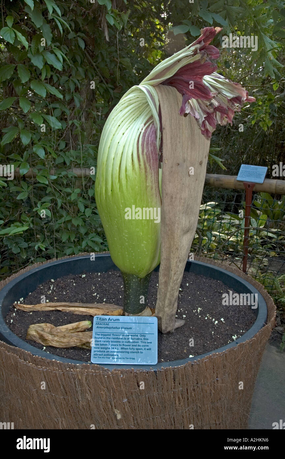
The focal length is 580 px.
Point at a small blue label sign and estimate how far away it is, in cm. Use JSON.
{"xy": [124, 340], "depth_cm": 247.2}
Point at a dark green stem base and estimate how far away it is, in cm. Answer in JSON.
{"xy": [135, 293], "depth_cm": 271.5}
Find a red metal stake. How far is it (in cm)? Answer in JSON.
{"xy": [248, 207], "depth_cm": 397.4}
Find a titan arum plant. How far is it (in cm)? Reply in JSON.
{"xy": [162, 171], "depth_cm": 248.5}
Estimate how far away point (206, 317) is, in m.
2.868
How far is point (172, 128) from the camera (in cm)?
241.7
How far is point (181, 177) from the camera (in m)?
2.461
